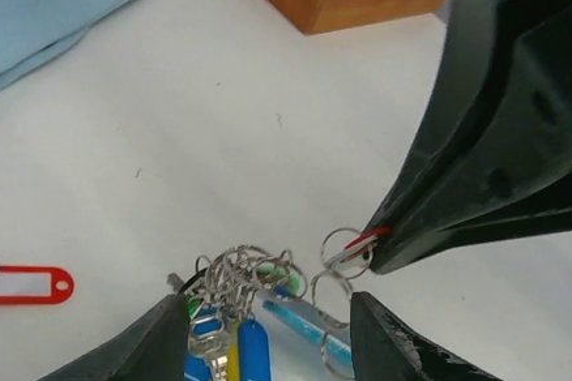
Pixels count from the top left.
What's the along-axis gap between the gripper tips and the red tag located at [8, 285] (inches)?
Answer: 2.6 in ahead.
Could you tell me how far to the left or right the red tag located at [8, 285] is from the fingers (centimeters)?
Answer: 13.3 cm to the left.
